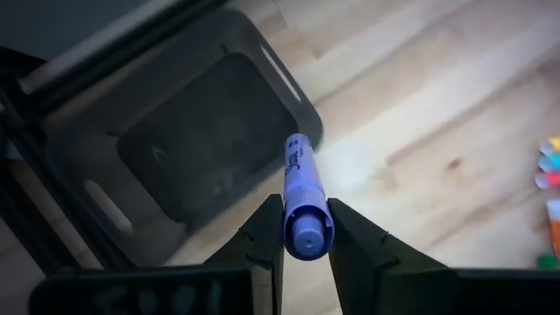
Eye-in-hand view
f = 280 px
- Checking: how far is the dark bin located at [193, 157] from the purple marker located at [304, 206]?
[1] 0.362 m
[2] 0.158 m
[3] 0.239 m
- [3]
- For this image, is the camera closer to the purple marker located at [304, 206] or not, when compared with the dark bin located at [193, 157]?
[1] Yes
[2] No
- [1]
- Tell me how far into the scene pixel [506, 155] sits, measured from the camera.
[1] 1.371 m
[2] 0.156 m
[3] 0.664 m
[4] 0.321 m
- [4]
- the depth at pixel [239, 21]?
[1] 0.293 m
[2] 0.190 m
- [1]
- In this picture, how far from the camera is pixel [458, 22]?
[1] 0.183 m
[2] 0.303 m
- [2]
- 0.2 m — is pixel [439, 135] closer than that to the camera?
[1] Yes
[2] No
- [2]
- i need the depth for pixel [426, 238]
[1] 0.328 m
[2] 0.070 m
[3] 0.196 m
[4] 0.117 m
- [1]
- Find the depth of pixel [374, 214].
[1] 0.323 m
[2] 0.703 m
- [1]
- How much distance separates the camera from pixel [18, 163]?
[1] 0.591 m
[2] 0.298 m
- [2]
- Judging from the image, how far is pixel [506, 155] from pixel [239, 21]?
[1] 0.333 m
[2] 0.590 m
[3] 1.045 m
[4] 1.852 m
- [1]
